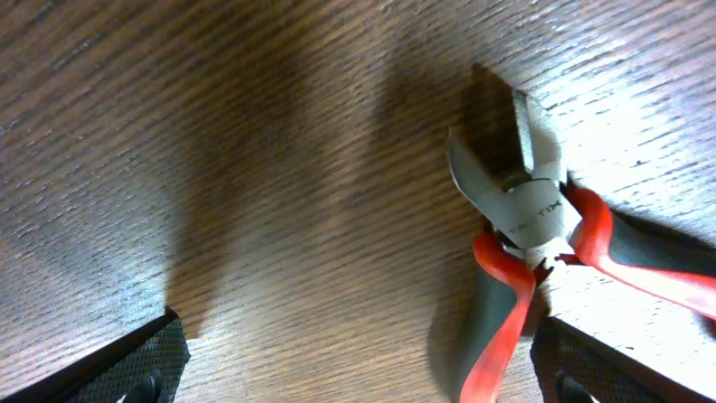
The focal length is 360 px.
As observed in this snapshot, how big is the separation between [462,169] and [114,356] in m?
0.07

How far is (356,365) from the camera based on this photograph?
10.6 centimetres

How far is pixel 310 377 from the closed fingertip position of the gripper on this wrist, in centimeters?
2.7

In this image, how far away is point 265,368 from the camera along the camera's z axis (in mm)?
107

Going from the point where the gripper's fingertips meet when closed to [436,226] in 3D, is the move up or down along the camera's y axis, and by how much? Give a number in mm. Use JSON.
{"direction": "up", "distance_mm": 29}

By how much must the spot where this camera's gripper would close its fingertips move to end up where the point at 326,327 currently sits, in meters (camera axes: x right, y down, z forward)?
(-0.007, -0.001, 0.002)

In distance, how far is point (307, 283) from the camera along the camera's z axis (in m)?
0.09

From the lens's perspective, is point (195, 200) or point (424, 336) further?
point (424, 336)

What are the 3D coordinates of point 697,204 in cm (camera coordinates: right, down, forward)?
(7.2, 0.1, 7.5)

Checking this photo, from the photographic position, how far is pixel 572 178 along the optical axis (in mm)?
72

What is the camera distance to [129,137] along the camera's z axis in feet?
0.22

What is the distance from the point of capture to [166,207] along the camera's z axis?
0.08 metres

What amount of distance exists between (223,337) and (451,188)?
0.240ft

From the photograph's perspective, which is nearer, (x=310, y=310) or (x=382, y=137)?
(x=382, y=137)

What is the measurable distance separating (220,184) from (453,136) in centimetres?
4.6

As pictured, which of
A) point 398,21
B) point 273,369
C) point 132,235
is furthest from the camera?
point 273,369

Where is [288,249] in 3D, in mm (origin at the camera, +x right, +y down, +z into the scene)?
(-15, 11, 82)

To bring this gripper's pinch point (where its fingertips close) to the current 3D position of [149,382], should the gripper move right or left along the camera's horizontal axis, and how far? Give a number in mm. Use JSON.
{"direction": "left", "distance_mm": 46}

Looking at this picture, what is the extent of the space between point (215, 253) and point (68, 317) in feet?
0.16

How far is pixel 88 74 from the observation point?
61 millimetres

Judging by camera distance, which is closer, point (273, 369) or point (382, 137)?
point (382, 137)

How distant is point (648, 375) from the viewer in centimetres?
6.3

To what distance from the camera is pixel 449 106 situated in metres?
0.06

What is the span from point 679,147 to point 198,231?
0.10 metres

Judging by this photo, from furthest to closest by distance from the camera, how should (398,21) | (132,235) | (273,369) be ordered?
(273,369)
(132,235)
(398,21)

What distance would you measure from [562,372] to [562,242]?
0.111 feet

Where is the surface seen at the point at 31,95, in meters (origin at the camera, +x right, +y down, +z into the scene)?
(-0.057, -0.018, 0.063)
